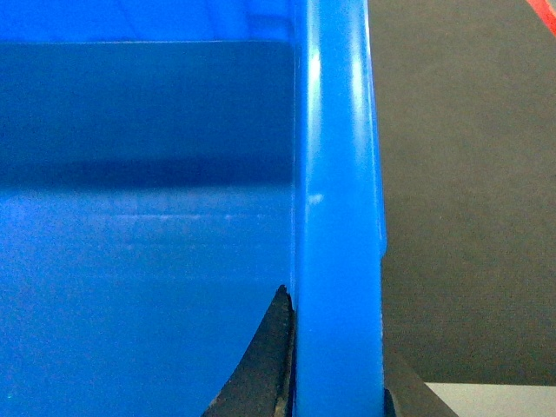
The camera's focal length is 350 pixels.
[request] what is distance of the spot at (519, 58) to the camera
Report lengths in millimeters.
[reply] The camera is 554 millimeters from the spot at (519, 58).
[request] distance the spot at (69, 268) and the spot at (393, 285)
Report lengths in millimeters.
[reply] 270 millimeters or so.
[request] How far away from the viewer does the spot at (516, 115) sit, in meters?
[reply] It's roughly 0.473 meters from the lens.
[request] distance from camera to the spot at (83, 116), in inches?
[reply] 10.6 inches.
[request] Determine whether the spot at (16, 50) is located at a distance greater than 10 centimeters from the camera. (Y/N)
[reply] Y
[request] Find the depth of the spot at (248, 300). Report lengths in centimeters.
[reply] 22.0 centimeters, roughly.
